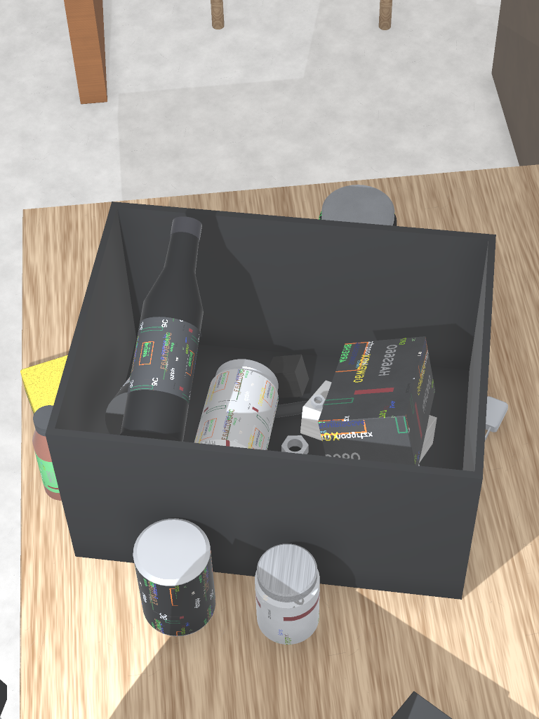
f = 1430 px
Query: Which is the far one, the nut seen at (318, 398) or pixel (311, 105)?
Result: Pixel (311, 105)
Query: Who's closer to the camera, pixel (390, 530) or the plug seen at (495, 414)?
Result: Pixel (390, 530)
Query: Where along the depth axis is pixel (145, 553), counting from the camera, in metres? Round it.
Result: About 1.4 m
